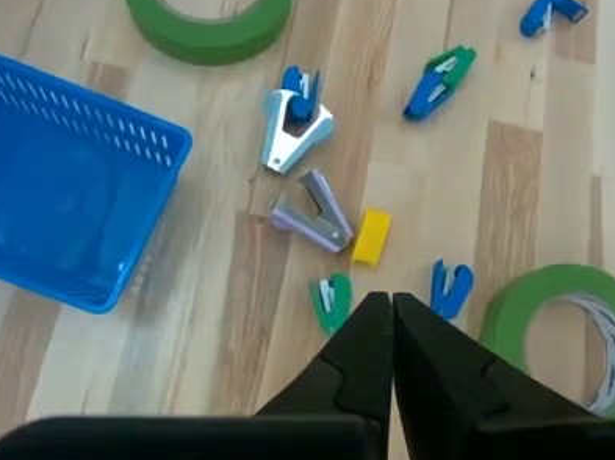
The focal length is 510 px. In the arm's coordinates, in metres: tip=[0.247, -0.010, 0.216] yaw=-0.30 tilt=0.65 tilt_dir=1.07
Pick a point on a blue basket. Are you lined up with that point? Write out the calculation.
Blue basket: pixel (10, 174)
Going straight down, the gripper lands at: (311, 354)
Offset right in the picture: about -0.196 m
Offset up in the picture: about 0.110 m
Picture right, in the arm's axes = (cos(yaw), sin(yaw)) = (cos(-0.30), sin(-0.30)) = (0.955, -0.296)
Picture up, in the arm's axes = (-sin(yaw), cos(yaw)) = (0.296, 0.955)
Move = offset right * picture right + offset up * picture up = -0.196 * (0.955, -0.296) + 0.110 * (0.296, 0.955) = (-0.155, 0.163) m
Goal = tip + move = (0.247, -0.010) + (-0.155, 0.163) = (0.092, 0.153) m
Distance to move = sqrt((-0.155)^2 + 0.163^2) = 0.225 m
Lined up (within 0.02 m)? 0.225 >= 0.02, so no
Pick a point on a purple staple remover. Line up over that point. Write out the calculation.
Purple staple remover: pixel (327, 229)
Going straight down, the gripper lands at: (311, 354)
Offset right in the picture: about 0.008 m
Offset up in the picture: about 0.080 m
Picture right, in the arm's axes = (cos(yaw), sin(yaw)) = (cos(-0.30), sin(-0.30)) = (0.955, -0.296)
Picture up, in the arm's axes = (-sin(yaw), cos(yaw)) = (0.296, 0.955)
Move = offset right * picture right + offset up * picture up = 0.008 * (0.955, -0.296) + 0.080 * (0.296, 0.955) = (0.031, 0.074) m
Goal = tip + move = (0.247, -0.010) + (0.031, 0.074) = (0.278, 0.064) m
Distance to move = sqrt(0.031^2 + 0.074^2) = 0.080 m
Lined up already (within 0.02 m)? 0.080 >= 0.02, so no
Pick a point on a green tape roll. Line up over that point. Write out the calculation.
Green tape roll: pixel (219, 41)
Going straight down, the gripper lands at: (311, 354)
Offset right in the picture: about -0.069 m
Offset up in the picture: about 0.207 m
Picture right, in the arm's axes = (cos(yaw), sin(yaw)) = (cos(-0.30), sin(-0.30)) = (0.955, -0.296)
Picture up, in the arm's axes = (-sin(yaw), cos(yaw)) = (0.296, 0.955)
Move = offset right * picture right + offset up * picture up = -0.069 * (0.955, -0.296) + 0.207 * (0.296, 0.955) = (-0.005, 0.218) m
Goal = tip + move = (0.247, -0.010) + (-0.005, 0.218) = (0.242, 0.208) m
Distance to move = sqrt((-0.005)^2 + 0.218^2) = 0.218 m
Lined up already (within 0.02 m)? 0.218 >= 0.02, so no
